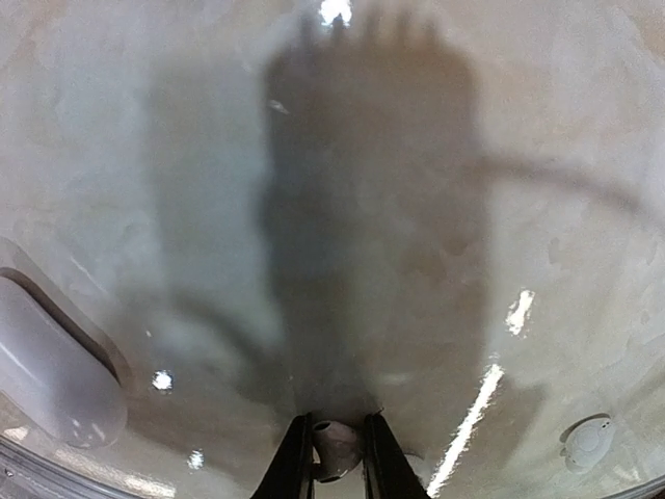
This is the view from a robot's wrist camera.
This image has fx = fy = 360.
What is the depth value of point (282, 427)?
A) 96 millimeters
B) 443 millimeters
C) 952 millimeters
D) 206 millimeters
A)
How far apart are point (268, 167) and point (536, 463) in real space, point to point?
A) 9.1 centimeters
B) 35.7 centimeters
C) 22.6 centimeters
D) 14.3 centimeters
D)
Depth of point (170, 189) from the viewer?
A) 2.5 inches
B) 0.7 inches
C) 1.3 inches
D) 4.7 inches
A)
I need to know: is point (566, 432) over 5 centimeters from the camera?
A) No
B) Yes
B)
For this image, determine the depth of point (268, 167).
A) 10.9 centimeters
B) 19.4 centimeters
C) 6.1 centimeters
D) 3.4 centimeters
C)
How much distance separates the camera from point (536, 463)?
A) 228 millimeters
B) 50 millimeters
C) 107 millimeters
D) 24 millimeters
C)
